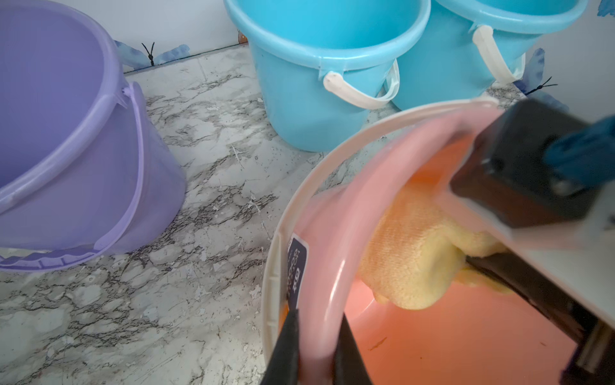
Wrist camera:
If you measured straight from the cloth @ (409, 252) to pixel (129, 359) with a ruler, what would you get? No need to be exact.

about 0.32 m

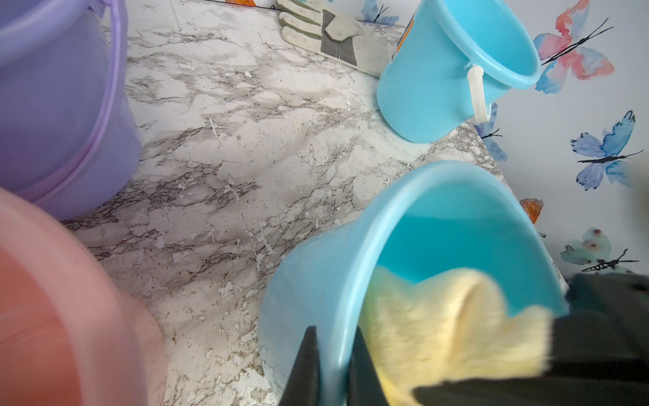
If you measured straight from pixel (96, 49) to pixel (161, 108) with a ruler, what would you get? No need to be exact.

about 0.17 m

